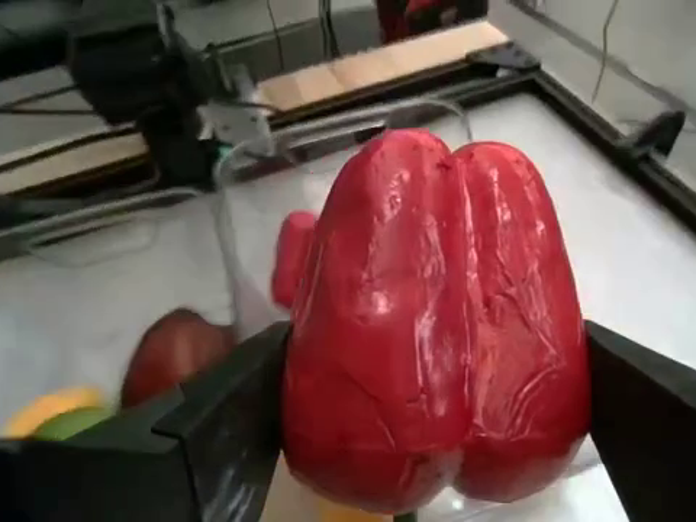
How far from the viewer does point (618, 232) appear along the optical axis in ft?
1.19

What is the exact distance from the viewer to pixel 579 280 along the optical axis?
0.34m

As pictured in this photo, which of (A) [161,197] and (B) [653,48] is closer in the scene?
(A) [161,197]

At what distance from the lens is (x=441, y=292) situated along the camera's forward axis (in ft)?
0.28

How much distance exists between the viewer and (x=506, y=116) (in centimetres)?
48.2

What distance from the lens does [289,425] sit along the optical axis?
8.6 cm

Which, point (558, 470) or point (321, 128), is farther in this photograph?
point (321, 128)

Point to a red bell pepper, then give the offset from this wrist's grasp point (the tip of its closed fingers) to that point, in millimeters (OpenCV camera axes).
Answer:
(434, 312), offset (-5, -9, -25)

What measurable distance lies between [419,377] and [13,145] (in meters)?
0.64

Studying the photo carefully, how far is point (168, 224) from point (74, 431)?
0.785 ft

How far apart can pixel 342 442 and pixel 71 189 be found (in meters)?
0.50

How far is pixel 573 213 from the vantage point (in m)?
0.38

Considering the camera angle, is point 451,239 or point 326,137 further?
point 326,137

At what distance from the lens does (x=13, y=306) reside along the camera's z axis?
0.41 meters

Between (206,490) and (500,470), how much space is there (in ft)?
0.16

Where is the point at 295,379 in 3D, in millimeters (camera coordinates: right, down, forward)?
(-9, 22, 86)

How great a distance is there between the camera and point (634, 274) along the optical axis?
337mm

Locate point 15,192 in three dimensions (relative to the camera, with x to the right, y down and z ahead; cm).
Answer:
(-32.7, -6.8, 48.9)
